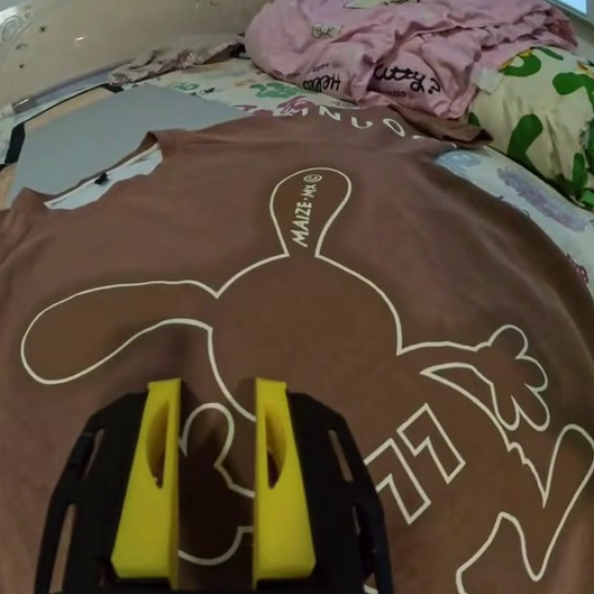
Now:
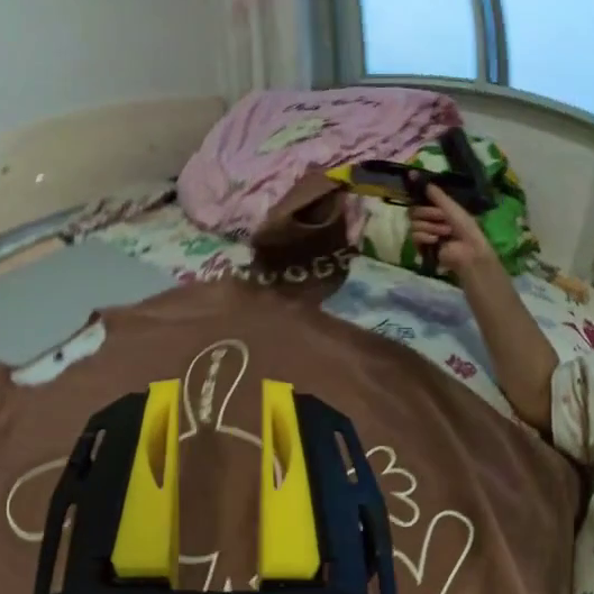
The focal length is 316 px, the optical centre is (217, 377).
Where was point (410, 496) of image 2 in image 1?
[540, 393]
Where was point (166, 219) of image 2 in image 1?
[232, 69]
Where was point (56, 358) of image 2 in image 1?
[100, 182]
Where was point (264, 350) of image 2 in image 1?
[369, 184]
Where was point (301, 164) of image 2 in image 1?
[402, 21]
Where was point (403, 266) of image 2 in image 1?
[509, 156]
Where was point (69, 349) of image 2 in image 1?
[116, 173]
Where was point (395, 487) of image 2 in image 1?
[526, 377]
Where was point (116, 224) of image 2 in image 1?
[171, 73]
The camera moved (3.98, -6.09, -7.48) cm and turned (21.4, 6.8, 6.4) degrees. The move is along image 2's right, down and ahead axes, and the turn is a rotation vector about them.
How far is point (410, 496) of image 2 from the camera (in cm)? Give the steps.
Match in image 1: (540, 393)
Lens distortion: too large to triangulate
Depth ≈ 24.4 cm
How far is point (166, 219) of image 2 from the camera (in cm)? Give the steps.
Match in image 1: (232, 69)
Lens distortion: too large to triangulate
Depth ≈ 115.0 cm
